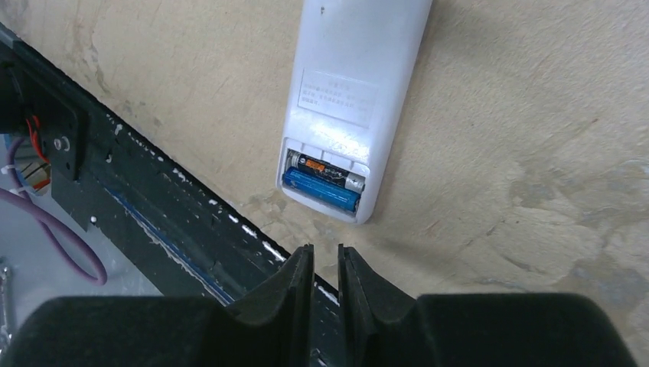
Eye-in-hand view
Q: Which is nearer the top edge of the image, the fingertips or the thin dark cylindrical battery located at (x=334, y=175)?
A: the thin dark cylindrical battery located at (x=334, y=175)
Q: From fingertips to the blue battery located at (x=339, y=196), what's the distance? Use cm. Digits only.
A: 2.8
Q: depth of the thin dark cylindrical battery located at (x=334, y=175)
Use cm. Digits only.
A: 16.3
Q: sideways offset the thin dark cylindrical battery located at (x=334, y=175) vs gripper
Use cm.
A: right: 0.4
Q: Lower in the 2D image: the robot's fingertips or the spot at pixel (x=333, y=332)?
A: the spot at pixel (x=333, y=332)
